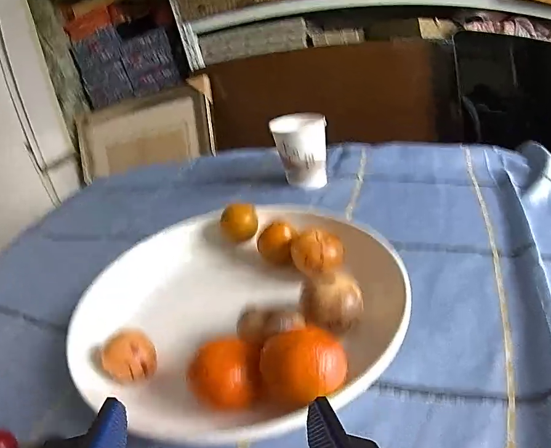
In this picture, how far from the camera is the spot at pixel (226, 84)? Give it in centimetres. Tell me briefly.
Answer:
Seen from the camera, the spot at pixel (226, 84) lies at a depth of 132.8 cm.
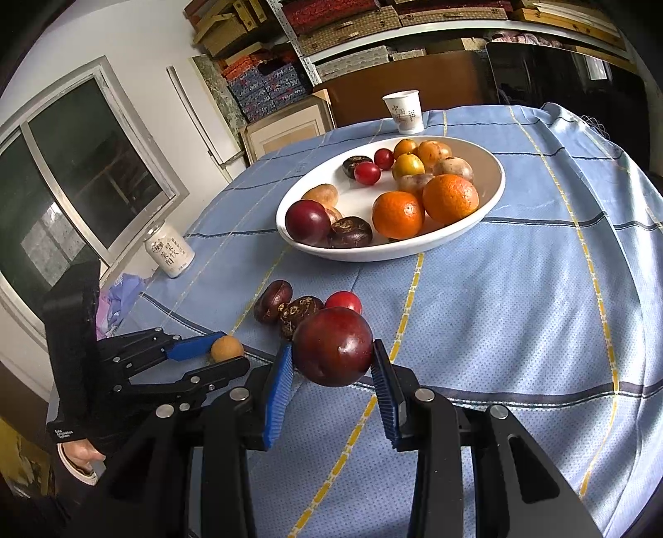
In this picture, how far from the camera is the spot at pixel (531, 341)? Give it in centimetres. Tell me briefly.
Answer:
Seen from the camera, the spot at pixel (531, 341) lies at a depth of 12.3 cm.
